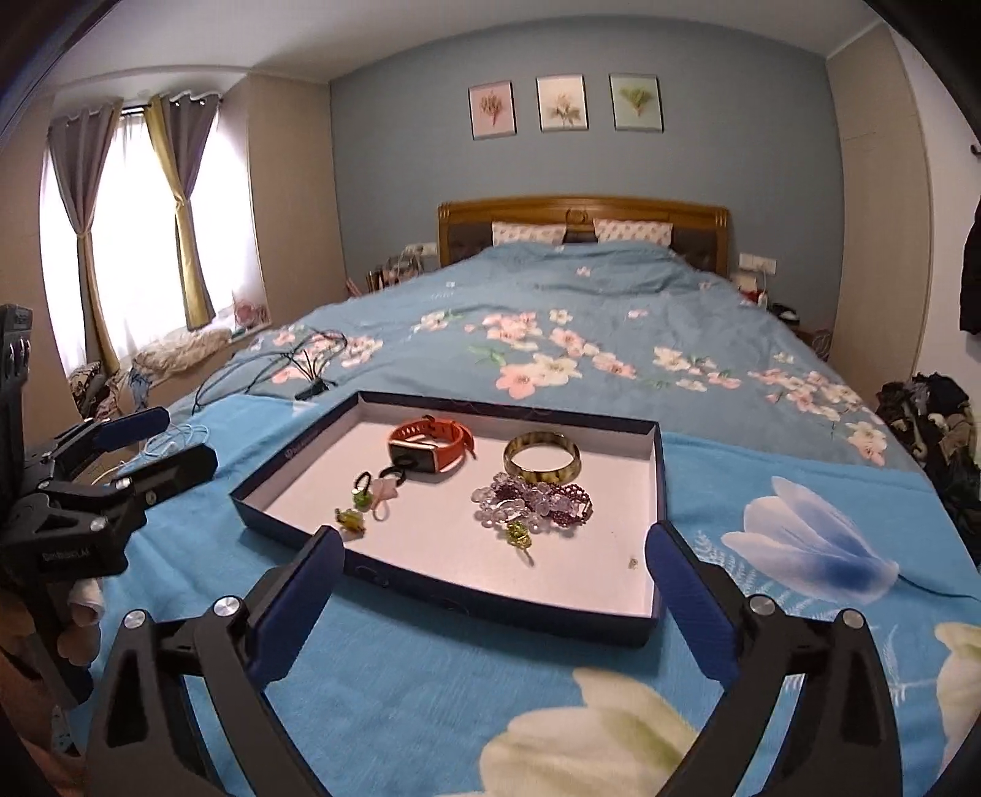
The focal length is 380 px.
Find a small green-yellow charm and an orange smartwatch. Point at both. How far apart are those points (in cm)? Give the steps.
Small green-yellow charm: pixel (352, 521), depth ≈ 24.3 cm
Orange smartwatch: pixel (423, 458), depth ≈ 29.5 cm
Difference across the image ≈ 5.9 cm
Depth difference = 29.5 - 24.3 = 5.2 cm
Distance = √(difference across the image² + depth difference²) = √(5.9² + 5.2²) = 7.9 cm
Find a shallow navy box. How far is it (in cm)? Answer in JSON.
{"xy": [584, 582], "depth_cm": 20.2}
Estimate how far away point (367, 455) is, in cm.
33.0
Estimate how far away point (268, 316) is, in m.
2.170
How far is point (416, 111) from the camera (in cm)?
189.6
